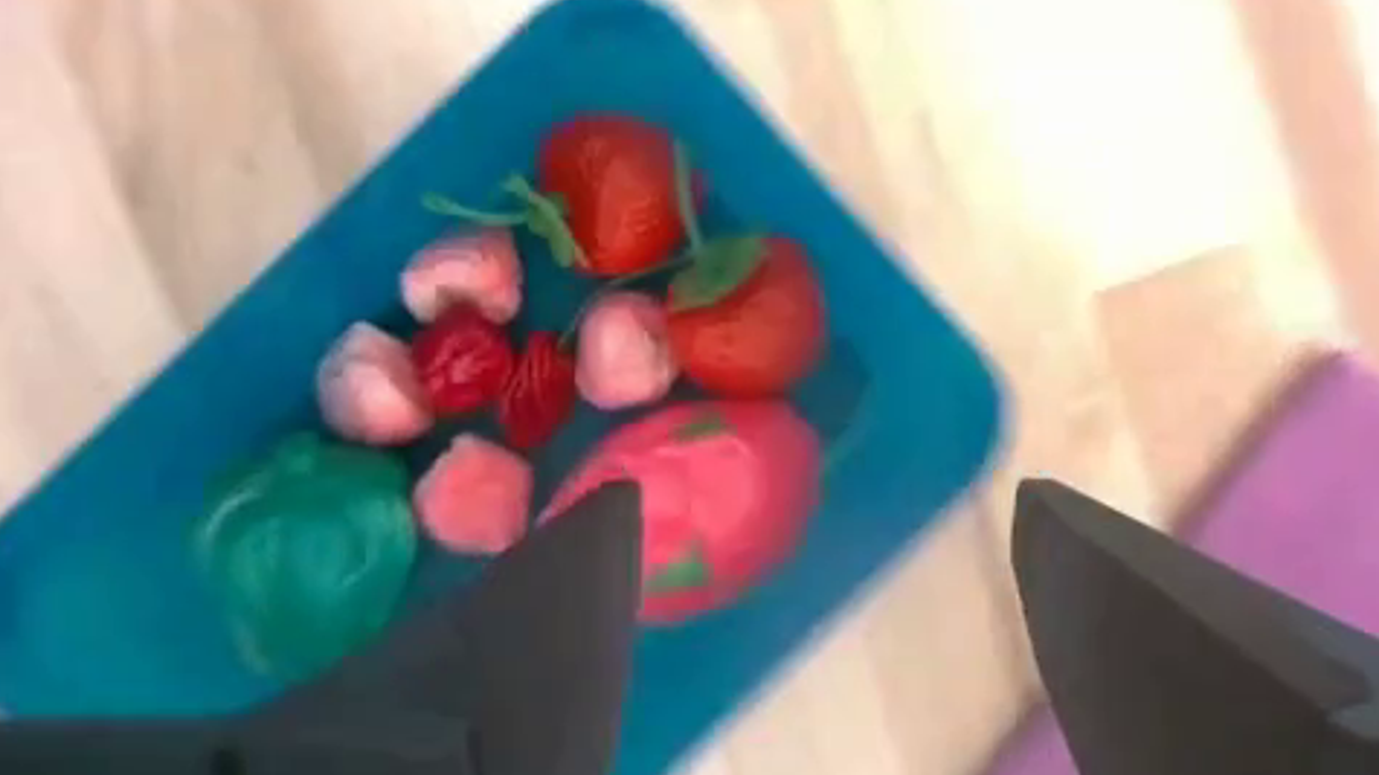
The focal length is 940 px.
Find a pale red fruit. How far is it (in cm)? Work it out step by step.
Position in the image: (370, 396)
Edges: (348, 332), (385, 442)
Span in pixels = sqrt((385 - 348)^2 + (442 - 332)^2) = 116 px
True span: about 2.6 cm
Depth = focal length * true span / span in pixels = 940 * 2.6 / 116 = 21.1 cm
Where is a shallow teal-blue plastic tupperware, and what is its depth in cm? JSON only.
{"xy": [79, 628], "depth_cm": 22.6}
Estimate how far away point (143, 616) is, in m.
0.227
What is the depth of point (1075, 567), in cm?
9.0
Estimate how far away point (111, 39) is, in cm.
21.9
